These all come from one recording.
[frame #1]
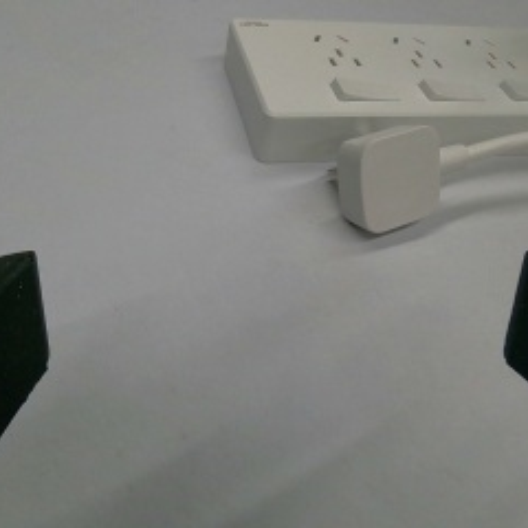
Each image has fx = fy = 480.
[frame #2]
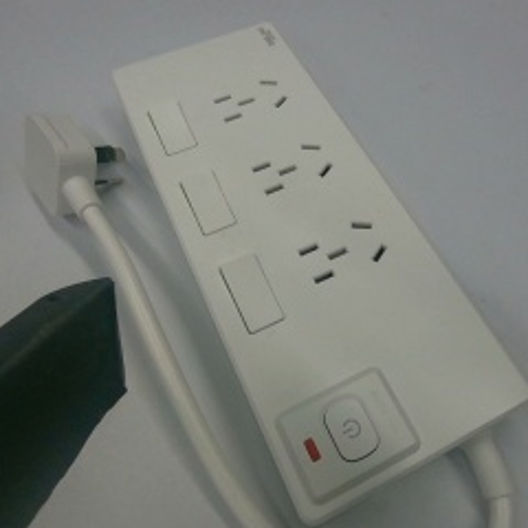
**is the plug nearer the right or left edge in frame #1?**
right

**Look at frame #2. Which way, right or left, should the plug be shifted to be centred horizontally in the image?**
right

